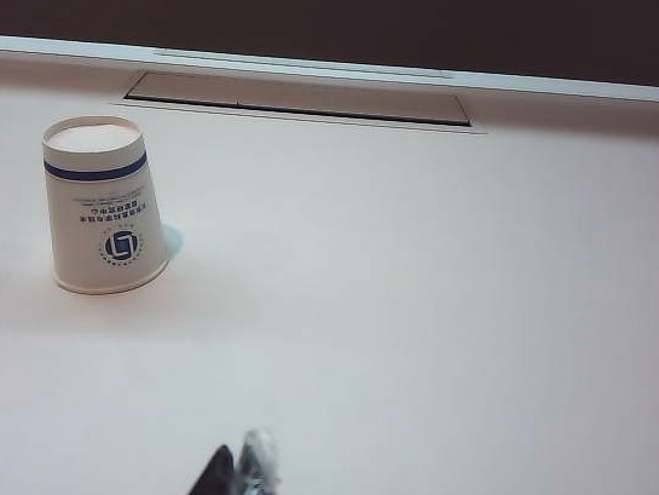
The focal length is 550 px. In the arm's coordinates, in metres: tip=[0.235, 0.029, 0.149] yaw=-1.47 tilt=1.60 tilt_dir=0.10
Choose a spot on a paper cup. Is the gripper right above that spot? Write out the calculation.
Paper cup: at (109, 249)
Going straight down, the gripper lands: below the picture
Error right in the picture: about -0.094 m
Error up in the picture: about 0.205 m
Picture right, in the arm's axes = (cos(yaw), sin(yaw)) = (cos(-1.47), sin(-1.47)) = (0.101, -0.995)
Picture up, in the arm's axes = (-sin(yaw), cos(yaw)) = (0.995, 0.101)
Move = error right * picture right + error up * picture up = -0.094 * (0.101, -0.995) + 0.205 * (0.995, 0.101) = (0.194, 0.114) m
Target = tip + move = (0.235, 0.029) + (0.194, 0.114) = (0.429, 0.143) m
Distance to move = sqrt(0.194^2 + 0.114^2) = 0.225 m
Lined up (within 0.02 m)? 0.225 >= 0.02, so no
